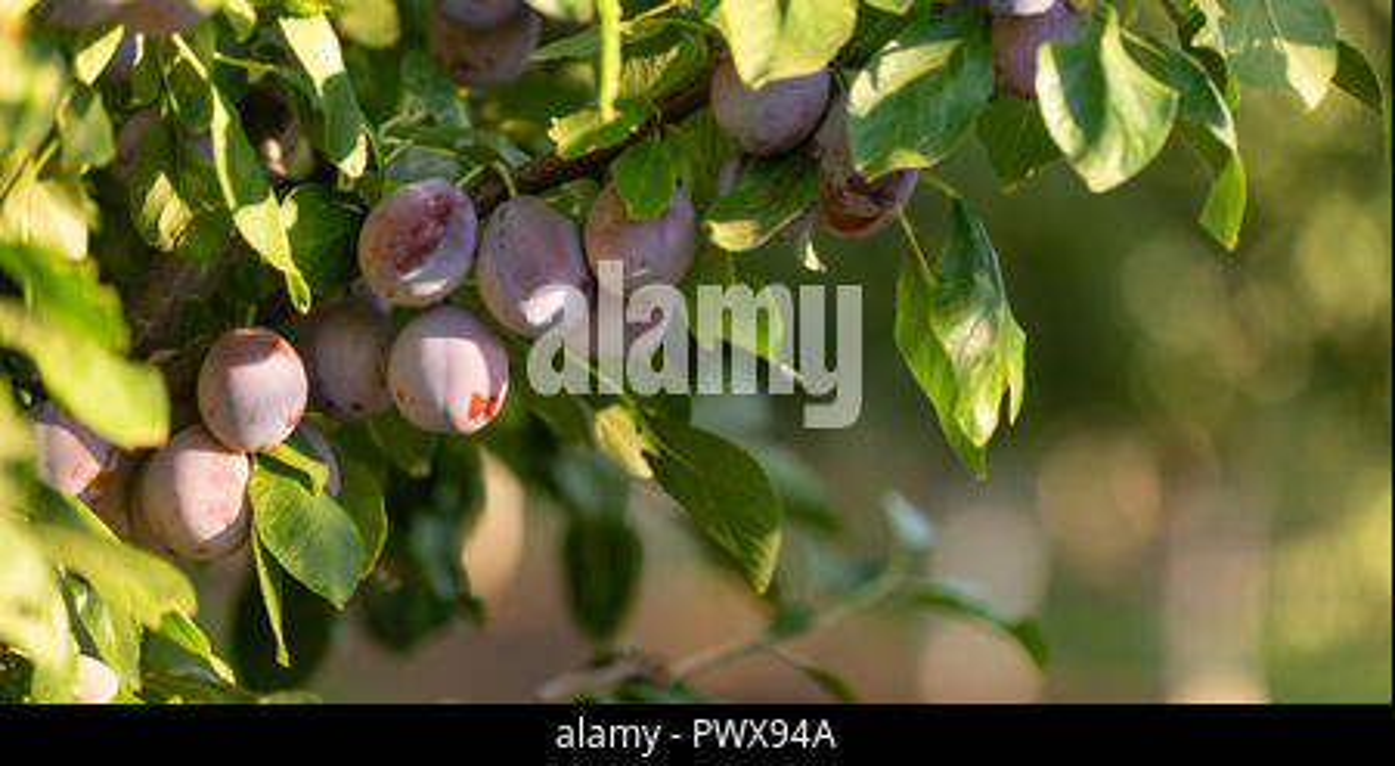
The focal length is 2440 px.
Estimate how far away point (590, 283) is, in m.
0.802
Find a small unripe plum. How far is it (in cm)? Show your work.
Position in the image: (531, 265)
Endpoints: (528, 196), (531, 336)
Span in the image = sqrt((531 - 528)**2 + (336 - 196)**2) = 140 px
Actual span ~ 4.5 cm
Distance = focal length * actual span / span in the image = 2440 * 4.5 / 140 = 78.4 cm
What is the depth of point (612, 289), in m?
0.789
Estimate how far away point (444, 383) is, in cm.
79.4
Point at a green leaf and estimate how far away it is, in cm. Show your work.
Position in the image: (962, 336)
Endpoints: (953, 203), (981, 476)
Span in the image = sqrt((981 - 953)**2 + (476 - 203)**2) = 274 px
Actual span ~ 8.6 cm
Distance = focal length * actual span / span in the image = 2440 * 8.6 / 274 = 76.6 cm
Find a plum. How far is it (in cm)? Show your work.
Position in the image: (850, 184)
Endpoints: (826, 119), (878, 227)
Span in the image = sqrt((878 - 826)**2 + (227 - 119)**2) = 120 px
Actual span ~ 3.8 cm
Distance = focal length * actual span / span in the image = 2440 * 3.8 / 120 = 77.3 cm
